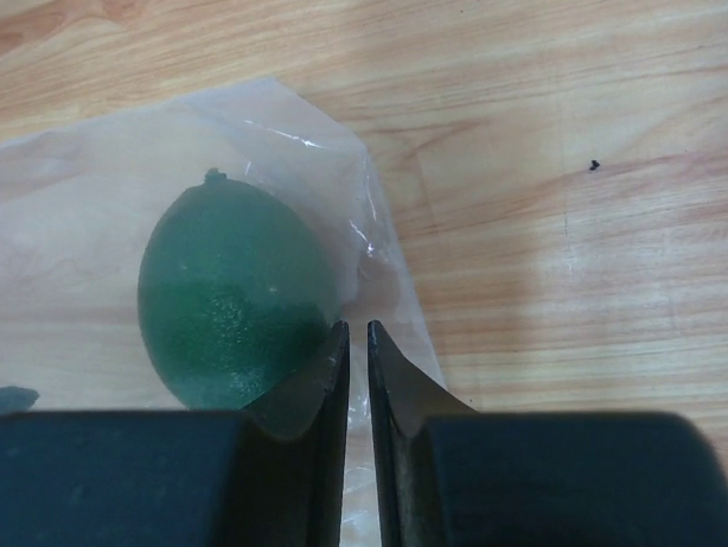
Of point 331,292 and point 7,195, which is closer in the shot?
point 331,292

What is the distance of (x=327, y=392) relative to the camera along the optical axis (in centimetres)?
9.1

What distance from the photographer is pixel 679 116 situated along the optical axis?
138 millimetres

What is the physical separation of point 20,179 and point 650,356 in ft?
0.946

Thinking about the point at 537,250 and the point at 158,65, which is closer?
the point at 537,250

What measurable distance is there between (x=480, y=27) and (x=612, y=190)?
0.225 feet

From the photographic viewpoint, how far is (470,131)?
6.20 inches

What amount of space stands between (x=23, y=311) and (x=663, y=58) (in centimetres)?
30.5

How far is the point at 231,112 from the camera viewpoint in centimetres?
18.5

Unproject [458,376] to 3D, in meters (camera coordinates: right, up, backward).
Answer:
(0.035, -0.039, -0.172)

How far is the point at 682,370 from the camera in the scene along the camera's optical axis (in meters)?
0.148

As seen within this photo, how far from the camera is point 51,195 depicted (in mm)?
223

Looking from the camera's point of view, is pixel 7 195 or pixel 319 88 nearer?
pixel 319 88

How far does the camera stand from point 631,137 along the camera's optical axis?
0.143 meters

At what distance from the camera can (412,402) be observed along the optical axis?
8.5 cm

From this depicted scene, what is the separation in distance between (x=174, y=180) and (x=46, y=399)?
150 mm

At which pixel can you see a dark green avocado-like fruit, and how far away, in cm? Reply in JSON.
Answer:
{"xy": [231, 296], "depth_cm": 13.1}

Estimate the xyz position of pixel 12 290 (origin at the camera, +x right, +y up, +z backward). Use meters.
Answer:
(-0.189, -0.009, -0.242)
